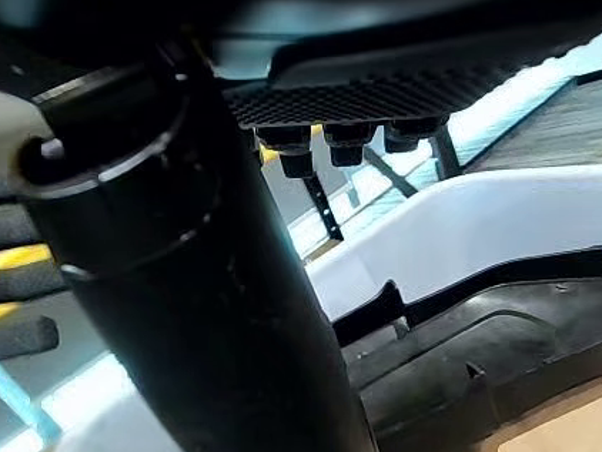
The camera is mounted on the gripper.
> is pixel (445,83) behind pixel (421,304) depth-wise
no
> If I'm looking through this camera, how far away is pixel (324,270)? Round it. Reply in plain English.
Pixel (324,270) has a depth from the camera of 35 centimeters.
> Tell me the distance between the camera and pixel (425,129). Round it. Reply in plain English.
The depth of pixel (425,129) is 11 centimeters.
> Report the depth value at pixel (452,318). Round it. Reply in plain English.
Seen from the camera, pixel (452,318) lies at a depth of 30 centimeters.
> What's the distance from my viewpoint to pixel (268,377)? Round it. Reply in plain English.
The camera's distance to pixel (268,377) comes out to 6 centimeters.
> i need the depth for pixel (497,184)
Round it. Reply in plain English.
Pixel (497,184) lies at roughly 32 centimeters from the camera.
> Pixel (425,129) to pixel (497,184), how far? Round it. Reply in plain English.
A straight line from pixel (425,129) to pixel (497,184) would be 25 centimeters long.
